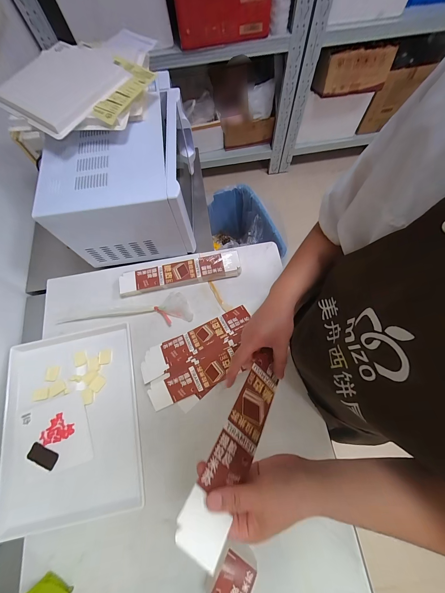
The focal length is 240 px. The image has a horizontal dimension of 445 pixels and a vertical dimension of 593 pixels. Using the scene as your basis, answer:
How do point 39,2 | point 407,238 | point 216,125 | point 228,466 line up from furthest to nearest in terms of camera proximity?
point 216,125 > point 39,2 > point 228,466 > point 407,238

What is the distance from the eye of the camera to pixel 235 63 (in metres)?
0.999

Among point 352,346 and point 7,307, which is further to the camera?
point 7,307

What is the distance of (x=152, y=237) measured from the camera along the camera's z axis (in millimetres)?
645

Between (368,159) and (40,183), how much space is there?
0.620 m

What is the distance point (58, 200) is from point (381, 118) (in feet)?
6.038

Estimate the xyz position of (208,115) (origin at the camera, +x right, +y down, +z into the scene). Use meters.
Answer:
(-0.078, -1.036, 1.351)

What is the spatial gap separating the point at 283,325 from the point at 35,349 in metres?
0.671

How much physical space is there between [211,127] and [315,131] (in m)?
0.619

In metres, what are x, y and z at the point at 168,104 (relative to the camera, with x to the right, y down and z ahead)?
(-0.146, -0.522, 0.640)

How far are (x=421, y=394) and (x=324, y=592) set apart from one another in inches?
21.88

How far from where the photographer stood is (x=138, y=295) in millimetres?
688

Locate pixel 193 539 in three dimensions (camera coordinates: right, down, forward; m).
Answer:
(-0.029, 0.240, 0.233)

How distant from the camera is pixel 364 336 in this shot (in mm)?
295

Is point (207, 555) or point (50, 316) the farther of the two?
point (50, 316)

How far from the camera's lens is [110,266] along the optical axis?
73.1 cm

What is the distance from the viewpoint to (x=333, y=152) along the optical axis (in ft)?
5.265

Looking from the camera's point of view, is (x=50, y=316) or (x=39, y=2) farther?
(x=39, y=2)

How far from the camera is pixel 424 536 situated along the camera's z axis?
246 millimetres

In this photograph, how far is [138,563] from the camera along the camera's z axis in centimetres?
49.2

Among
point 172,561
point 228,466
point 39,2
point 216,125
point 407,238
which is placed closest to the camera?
point 407,238

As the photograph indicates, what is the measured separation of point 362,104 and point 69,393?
6.281ft

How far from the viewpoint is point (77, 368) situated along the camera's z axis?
2.051ft
